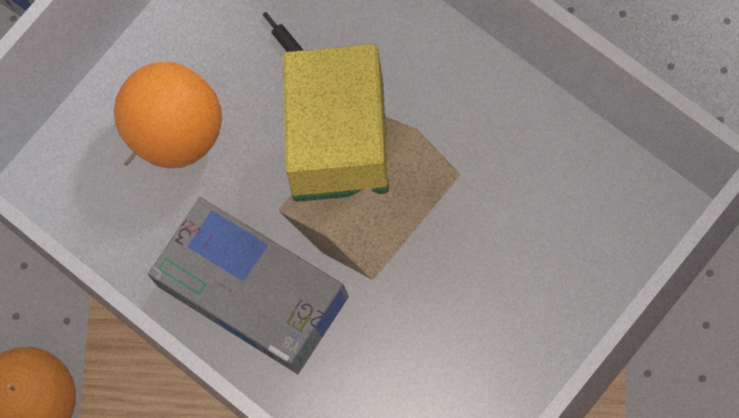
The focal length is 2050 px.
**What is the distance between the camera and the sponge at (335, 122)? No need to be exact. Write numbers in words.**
One hundred twenty-two centimetres.

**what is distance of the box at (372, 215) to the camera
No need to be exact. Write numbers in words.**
One hundred twenty-three centimetres.

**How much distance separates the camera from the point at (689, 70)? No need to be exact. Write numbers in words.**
One hundred thirty-one centimetres.

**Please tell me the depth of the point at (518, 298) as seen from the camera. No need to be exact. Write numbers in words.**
One hundred twenty-eight centimetres.

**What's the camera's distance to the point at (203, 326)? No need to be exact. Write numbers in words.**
One hundred twenty-nine centimetres.

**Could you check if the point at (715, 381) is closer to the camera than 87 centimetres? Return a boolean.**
False

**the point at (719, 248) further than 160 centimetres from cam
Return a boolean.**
False

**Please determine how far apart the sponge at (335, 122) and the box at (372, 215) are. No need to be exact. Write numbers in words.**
Six centimetres.

